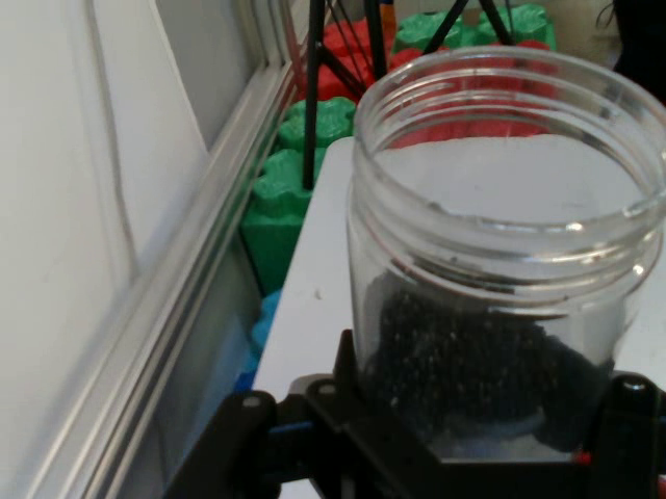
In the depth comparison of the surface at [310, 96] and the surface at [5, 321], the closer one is the surface at [5, 321].
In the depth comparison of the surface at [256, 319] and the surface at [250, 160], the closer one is the surface at [250, 160].
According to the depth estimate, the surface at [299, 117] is 102.3 centimeters from the camera.
